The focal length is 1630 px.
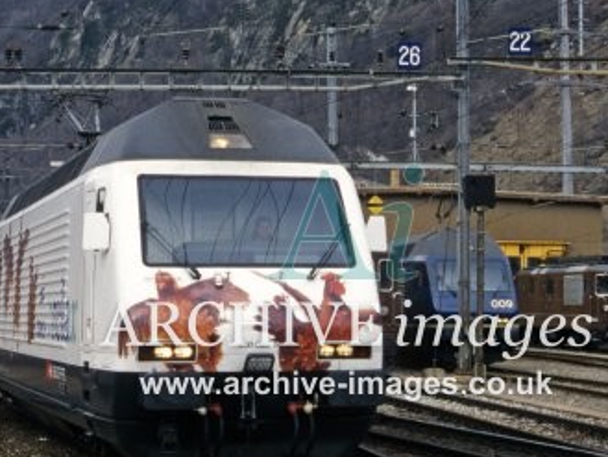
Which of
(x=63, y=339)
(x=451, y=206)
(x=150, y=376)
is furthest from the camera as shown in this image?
(x=451, y=206)

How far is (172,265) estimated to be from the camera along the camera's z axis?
1322 centimetres

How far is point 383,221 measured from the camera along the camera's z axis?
1448 cm

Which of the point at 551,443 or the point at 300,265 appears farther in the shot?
the point at 551,443

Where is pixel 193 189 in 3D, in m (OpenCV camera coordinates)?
(-0.93, -0.33, 13.71)

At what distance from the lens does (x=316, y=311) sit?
518 inches

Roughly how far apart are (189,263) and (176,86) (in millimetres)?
24686

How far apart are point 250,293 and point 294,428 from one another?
3.79ft

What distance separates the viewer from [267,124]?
47.3 ft

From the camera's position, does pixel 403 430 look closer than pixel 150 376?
No

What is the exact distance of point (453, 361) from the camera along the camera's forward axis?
121 feet

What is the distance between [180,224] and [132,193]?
0.48m

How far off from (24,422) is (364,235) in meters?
10.4

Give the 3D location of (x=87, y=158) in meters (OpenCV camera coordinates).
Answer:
(-2.01, -0.65, 15.24)

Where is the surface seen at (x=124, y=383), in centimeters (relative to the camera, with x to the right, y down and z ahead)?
(-141, 122, 1275)

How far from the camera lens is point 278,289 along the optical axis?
1316cm

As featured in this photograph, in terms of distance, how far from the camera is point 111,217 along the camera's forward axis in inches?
530

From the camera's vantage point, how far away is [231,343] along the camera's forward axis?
42.2 ft

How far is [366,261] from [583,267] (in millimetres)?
33192

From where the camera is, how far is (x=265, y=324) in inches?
510

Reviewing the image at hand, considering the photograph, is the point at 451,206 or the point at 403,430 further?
the point at 451,206

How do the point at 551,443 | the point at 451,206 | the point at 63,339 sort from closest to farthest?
the point at 63,339
the point at 551,443
the point at 451,206

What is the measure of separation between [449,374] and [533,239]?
92.0 feet
